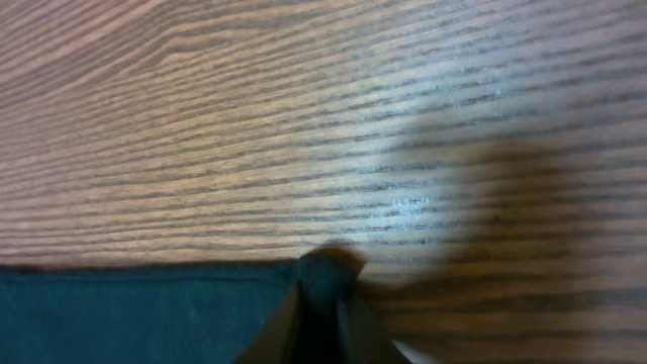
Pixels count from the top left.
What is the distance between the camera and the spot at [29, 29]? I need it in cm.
About 15.2 centimetres from the camera.

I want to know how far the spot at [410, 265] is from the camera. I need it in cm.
It's about 9.2 centimetres away.

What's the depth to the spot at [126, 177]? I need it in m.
Approximately 0.132 metres.

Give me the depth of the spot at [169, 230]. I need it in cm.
The camera is 12.4 centimetres from the spot at [169, 230].

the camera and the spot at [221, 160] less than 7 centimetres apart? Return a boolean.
false

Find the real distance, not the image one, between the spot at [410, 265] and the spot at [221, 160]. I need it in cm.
7.1 centimetres or so.

